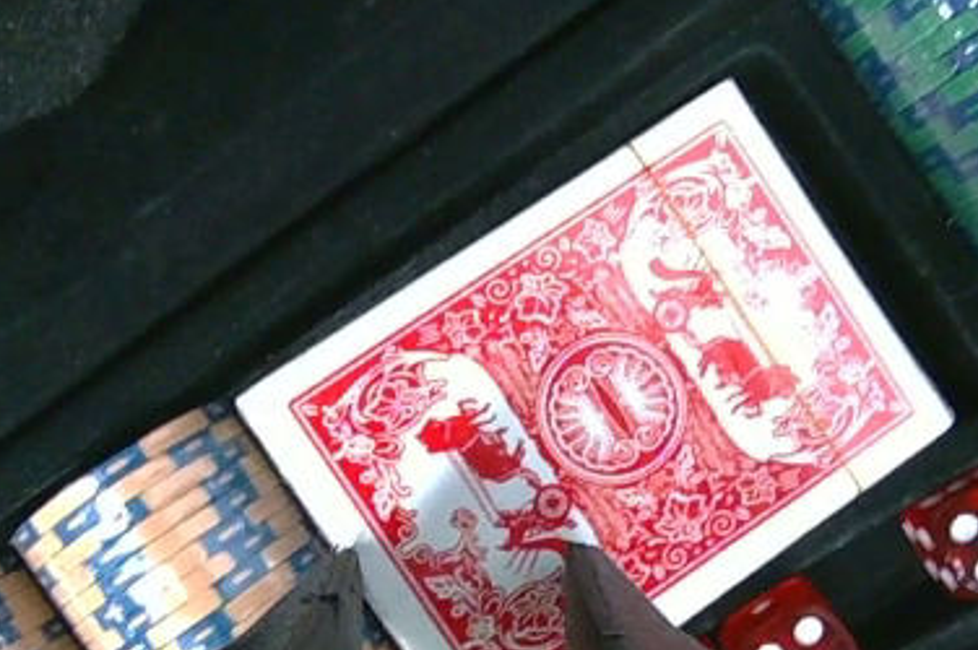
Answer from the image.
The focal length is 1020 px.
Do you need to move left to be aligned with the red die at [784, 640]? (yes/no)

no

